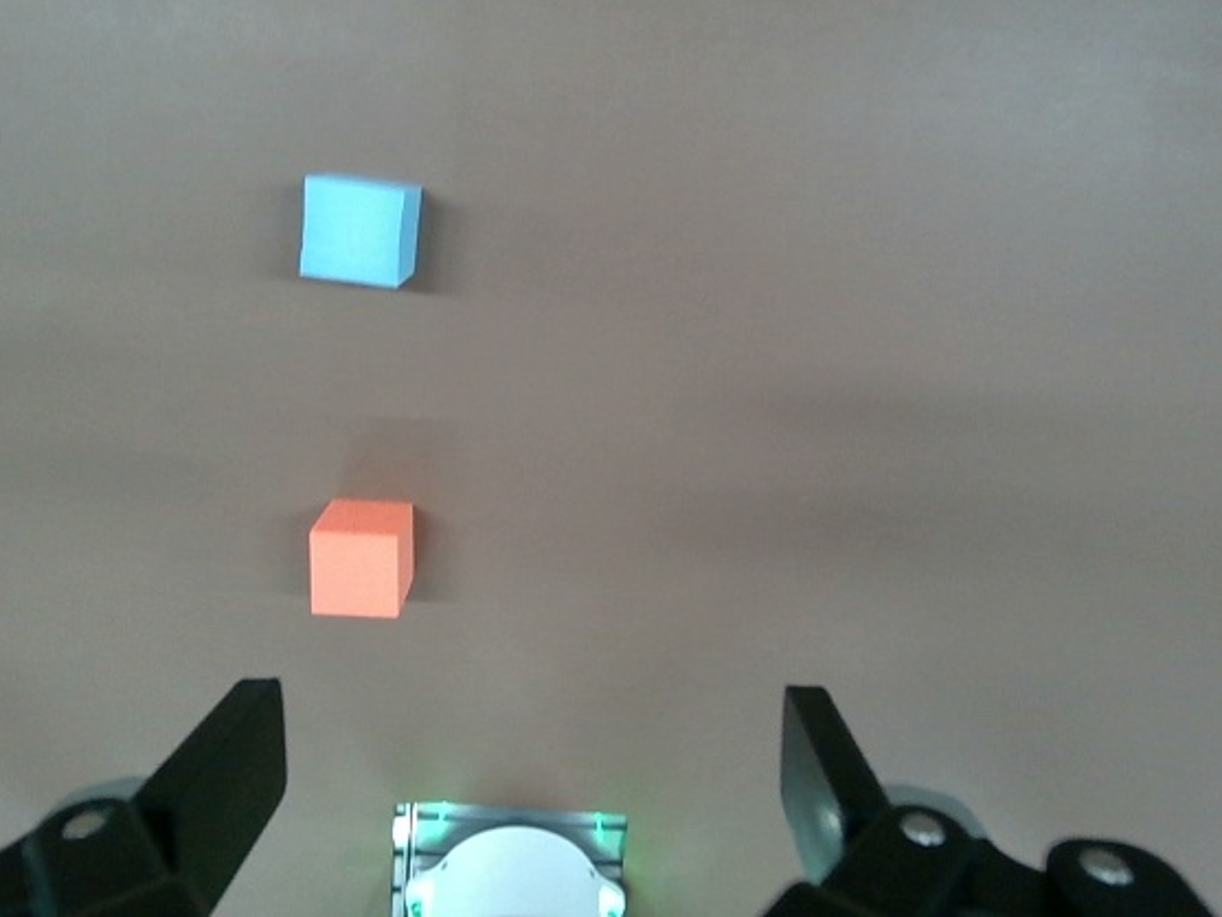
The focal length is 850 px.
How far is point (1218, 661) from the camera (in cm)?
70.2
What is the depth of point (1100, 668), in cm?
69.8
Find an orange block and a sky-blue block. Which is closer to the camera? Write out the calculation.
Orange block: pixel (360, 538), depth ≈ 58.0 cm
Sky-blue block: pixel (360, 220), depth ≈ 51.8 cm
Depths: 51.8 < 58.0
Closer: sky-blue block
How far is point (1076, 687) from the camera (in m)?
0.703
